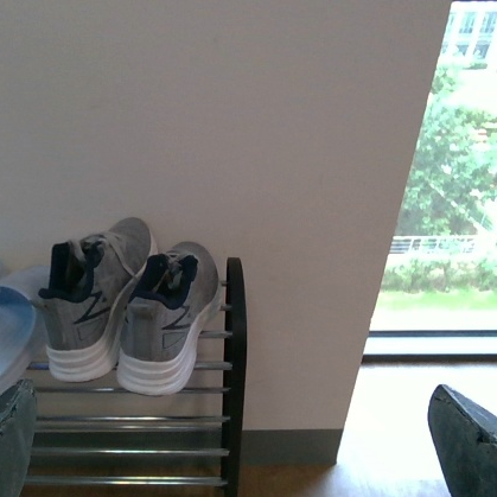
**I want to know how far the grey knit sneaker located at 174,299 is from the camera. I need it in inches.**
18.0 in, roughly.

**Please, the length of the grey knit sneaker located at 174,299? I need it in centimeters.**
Looks like 18.4 cm.

